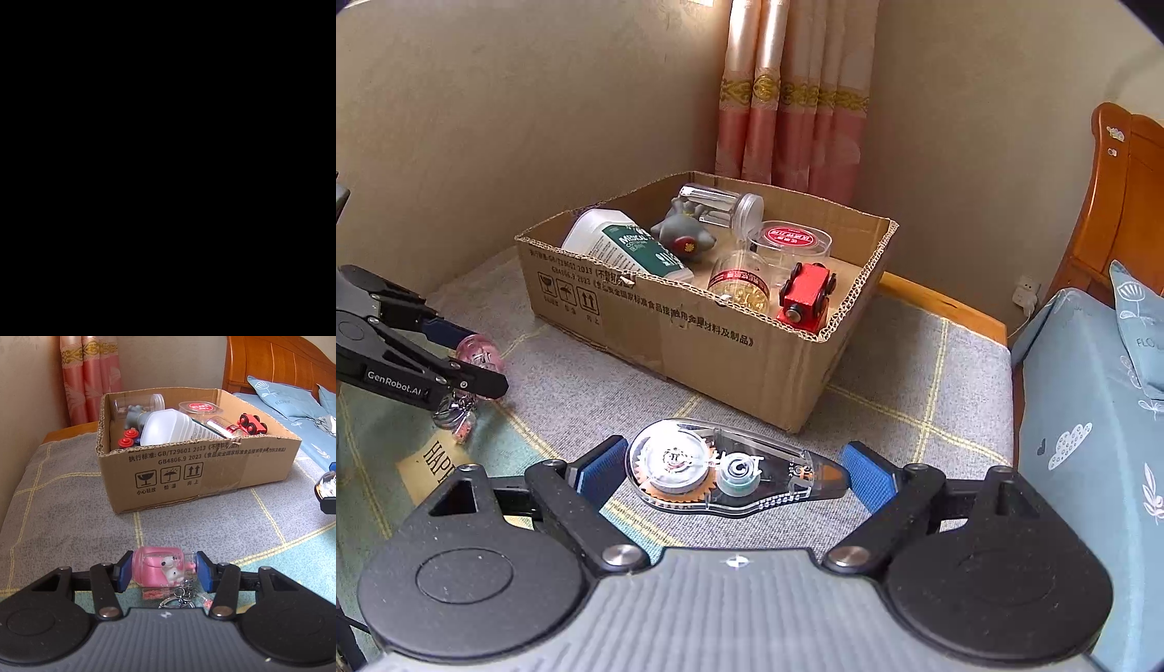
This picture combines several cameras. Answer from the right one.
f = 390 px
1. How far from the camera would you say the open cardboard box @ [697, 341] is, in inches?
Its depth is about 8.8 inches.
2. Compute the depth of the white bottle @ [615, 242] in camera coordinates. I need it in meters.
I'd say 0.238 meters.
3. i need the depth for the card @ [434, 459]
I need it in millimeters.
Close to 190 millimeters.
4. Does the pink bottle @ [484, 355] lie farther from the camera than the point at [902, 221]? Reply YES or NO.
NO
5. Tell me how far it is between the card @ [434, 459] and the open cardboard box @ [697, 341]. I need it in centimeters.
Roughly 19.8 centimeters in a straight line.
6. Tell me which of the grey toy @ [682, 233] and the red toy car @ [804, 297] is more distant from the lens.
Probably the grey toy.
